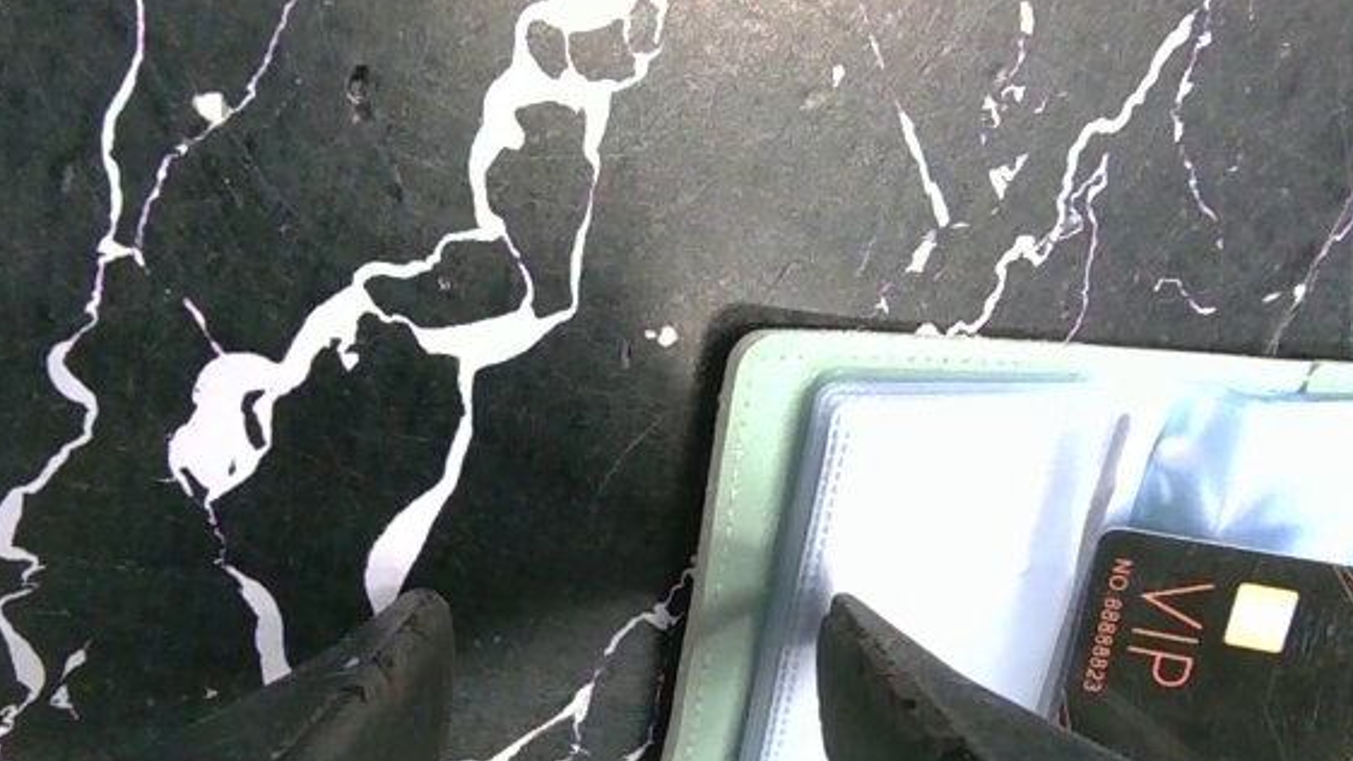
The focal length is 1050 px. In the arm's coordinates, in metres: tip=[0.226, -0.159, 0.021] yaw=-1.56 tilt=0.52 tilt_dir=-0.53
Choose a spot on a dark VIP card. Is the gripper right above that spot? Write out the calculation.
Dark VIP card: at (1255, 668)
Where the gripper would land: (616, 583)
Error right in the image ≈ 0.099 m
Error up in the image ≈ -0.016 m
Image right, in the arm's axes = (cos(yaw), sin(yaw)) = (cos(-1.56), sin(-1.56)) = (0.011, -1.000)
Image up, in the arm's axes = (-sin(yaw), cos(yaw)) = (1.000, 0.011)
Move = error right · image right + error up · image up = 0.099 · (0.011, -1.000) + (-0.016) · (1.000, 0.011) = (-0.015, -0.099) m
Target = tip + move = (0.226, -0.159) + (-0.015, -0.099) = (0.211, -0.258) m
Distance to move = √((-0.015)² + (-0.099)²) = 0.100 m
Lined up (within 0.02 m)? 0.100 ≥ 0.02, so no
